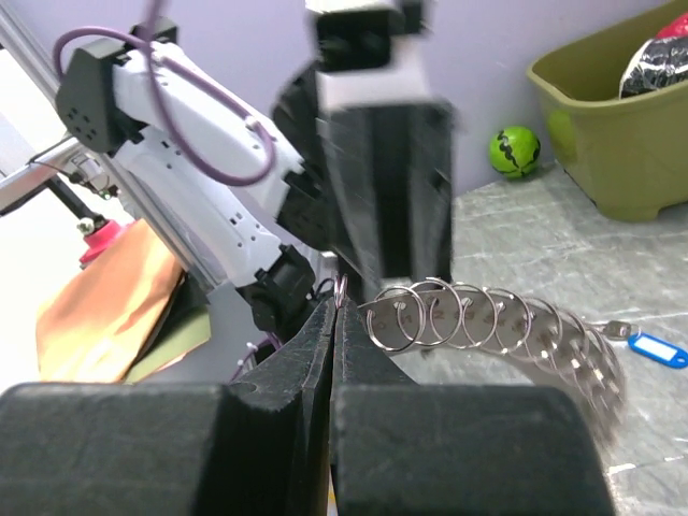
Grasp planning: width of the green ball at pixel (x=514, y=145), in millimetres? 76 millimetres
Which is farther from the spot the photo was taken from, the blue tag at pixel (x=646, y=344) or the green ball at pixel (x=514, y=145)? the green ball
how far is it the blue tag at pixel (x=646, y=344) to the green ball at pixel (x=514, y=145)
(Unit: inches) 15.0 inches
